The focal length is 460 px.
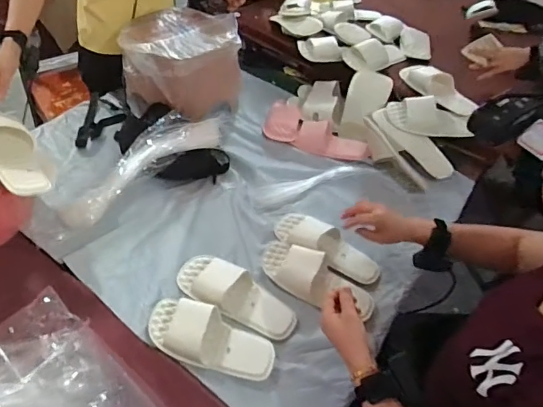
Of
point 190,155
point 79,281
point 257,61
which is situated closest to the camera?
point 79,281

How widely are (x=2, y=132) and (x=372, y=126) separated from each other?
81.6cm

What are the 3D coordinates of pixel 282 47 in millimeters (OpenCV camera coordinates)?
(28, -474, 1352)

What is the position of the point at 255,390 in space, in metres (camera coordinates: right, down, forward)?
(-0.029, 0.303, 0.772)

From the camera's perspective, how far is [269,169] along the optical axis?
3.589ft

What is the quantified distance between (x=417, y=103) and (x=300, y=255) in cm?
53.2

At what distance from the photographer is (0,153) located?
80.0 cm

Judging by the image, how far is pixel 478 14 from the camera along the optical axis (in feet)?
4.604

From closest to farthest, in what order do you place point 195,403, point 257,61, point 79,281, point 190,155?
point 195,403, point 79,281, point 190,155, point 257,61

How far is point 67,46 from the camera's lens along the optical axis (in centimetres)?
155.3

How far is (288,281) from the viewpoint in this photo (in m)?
0.900

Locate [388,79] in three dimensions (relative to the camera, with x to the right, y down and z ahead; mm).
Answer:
(308, -335, 1226)

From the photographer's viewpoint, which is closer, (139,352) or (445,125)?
(139,352)

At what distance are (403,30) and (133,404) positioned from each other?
1206 millimetres

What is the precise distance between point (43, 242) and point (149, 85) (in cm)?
43.7

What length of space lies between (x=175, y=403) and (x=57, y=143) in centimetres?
66.4

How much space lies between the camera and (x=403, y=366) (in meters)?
0.707

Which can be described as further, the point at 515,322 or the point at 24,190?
the point at 24,190

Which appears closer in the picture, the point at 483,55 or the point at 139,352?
the point at 139,352

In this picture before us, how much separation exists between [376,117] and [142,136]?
0.580m

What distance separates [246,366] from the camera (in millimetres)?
792

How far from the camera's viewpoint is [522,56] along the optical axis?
1.148 m

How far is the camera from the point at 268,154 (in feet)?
3.730
